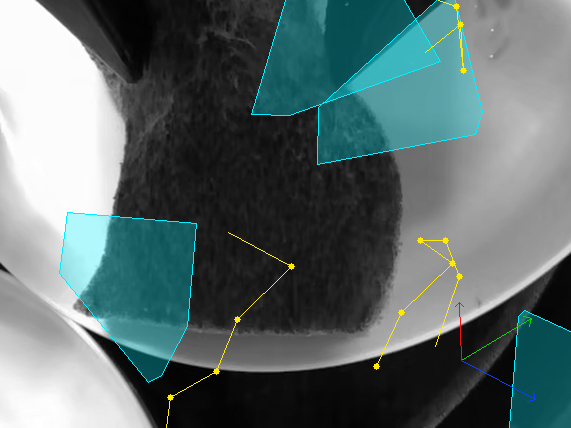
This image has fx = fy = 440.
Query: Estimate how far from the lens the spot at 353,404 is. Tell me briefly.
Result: I'd say 12 centimetres.
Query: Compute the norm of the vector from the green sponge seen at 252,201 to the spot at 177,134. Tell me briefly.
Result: Roughly 2 centimetres.
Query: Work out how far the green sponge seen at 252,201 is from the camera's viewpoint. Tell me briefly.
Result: 9 centimetres or so.
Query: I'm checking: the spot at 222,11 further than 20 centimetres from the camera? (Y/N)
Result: N
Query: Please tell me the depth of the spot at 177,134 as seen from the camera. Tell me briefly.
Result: It's about 9 centimetres away.
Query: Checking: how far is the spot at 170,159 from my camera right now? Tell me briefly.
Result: Depth: 9 centimetres.
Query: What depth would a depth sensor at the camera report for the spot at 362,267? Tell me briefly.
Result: Close to 10 centimetres.
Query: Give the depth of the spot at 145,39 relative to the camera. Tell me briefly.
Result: That's 9 centimetres.
